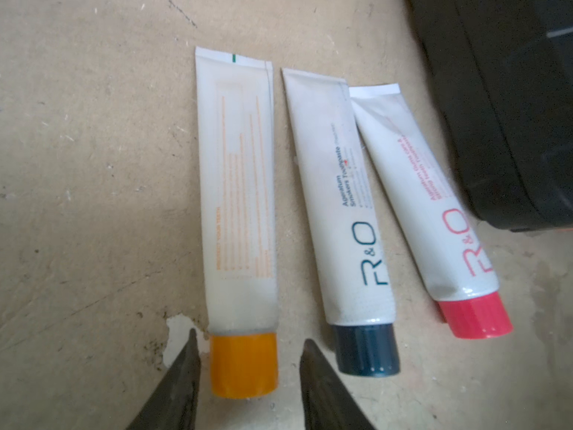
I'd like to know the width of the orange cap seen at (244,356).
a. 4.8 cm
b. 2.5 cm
b
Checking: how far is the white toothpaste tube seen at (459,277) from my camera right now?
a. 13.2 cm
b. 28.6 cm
a
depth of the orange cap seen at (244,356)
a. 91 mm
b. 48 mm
a
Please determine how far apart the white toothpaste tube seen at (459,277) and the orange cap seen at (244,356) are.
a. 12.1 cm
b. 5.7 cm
a
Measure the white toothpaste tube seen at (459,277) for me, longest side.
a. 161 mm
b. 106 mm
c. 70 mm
a
